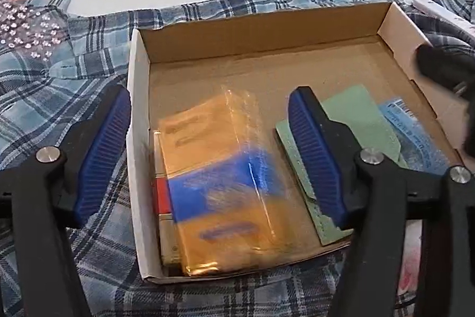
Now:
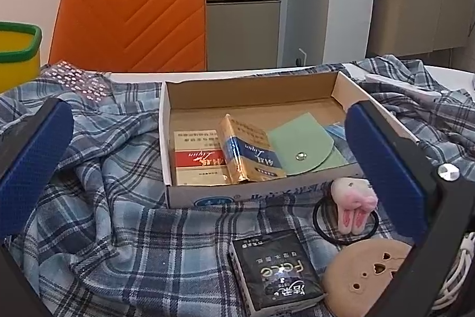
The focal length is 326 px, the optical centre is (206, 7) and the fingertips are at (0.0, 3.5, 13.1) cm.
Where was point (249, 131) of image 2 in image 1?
[271, 128]
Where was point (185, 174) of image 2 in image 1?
[175, 231]
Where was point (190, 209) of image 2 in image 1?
[185, 288]
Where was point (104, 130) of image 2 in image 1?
[54, 118]
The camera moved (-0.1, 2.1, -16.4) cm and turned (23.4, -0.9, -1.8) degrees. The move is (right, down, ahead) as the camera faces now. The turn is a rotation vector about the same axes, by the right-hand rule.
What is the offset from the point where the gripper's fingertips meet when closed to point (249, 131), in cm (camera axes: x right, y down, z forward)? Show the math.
In image 1: (271, 128)
Lens distortion: small
Corrected for the turn = (271, 128) rotated by (-23.4, 0.9, 1.8) degrees = (289, 323)
Shift in y = 323 − 131 = 192 px
Pixels from centre = 323 − 7 = 316 px
Depth = (focal length × move down − pixels from centre × move ahead) ÷ shift = (326 × 2.1 − 316 × (-16.4)) ÷ 192 = (684.6 − (-5182.4)) ÷ 192 = 5867 ÷ 192 = 30.6 cm
Right of the camera ≈ 4.3 cm
Down from the camera ≈ 12.3 cm
From the fingertips = (right, down, depth) − fingertips = (4.3, 12.3, 30.6) − (0.0, 3.5, 13.1) = (4.3, 8.8, 17.5) cm
Between the fingers? no
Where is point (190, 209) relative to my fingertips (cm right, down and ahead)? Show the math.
In image 1: (185, 288)
Lens distortion: too large to triangulate
Estimated depth ≈ 21.2 cm
Right of the camera ≈ -1.2 cm
Down from the camera ≈ 15.3 cm
From the fingertips = (right, down, depth) − fingertips = (-1.2, 15.3, 21.2) − (0.0, 3.5, 13.1) = (-1.2, 11.8, 8.1) cm
Between the fingers? no
